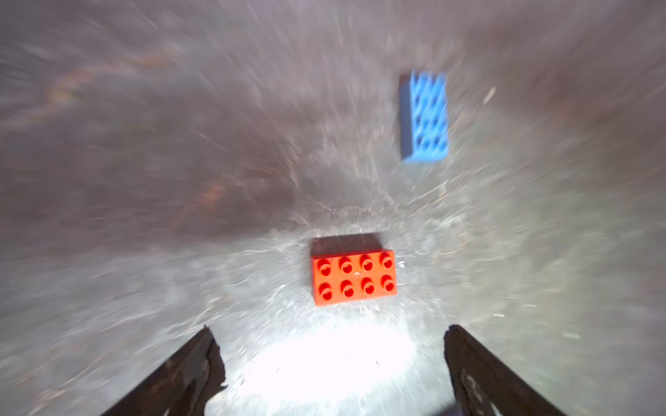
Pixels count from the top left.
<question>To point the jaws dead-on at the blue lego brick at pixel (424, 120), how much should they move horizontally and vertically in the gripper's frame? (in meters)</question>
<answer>0.078 meters to the right, 0.060 meters up</answer>
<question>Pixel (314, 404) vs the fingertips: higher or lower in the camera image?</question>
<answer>Lower</answer>
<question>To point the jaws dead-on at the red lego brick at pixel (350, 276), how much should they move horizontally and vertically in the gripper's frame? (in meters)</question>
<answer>0.015 meters to the right, 0.035 meters down</answer>
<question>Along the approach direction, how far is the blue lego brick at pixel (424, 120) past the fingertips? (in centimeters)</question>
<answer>Roughly 14.1 centimeters</answer>
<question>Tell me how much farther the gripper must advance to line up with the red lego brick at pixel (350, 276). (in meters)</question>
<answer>Roughly 0.072 meters</answer>
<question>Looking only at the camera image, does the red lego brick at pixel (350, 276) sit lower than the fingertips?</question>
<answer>No</answer>
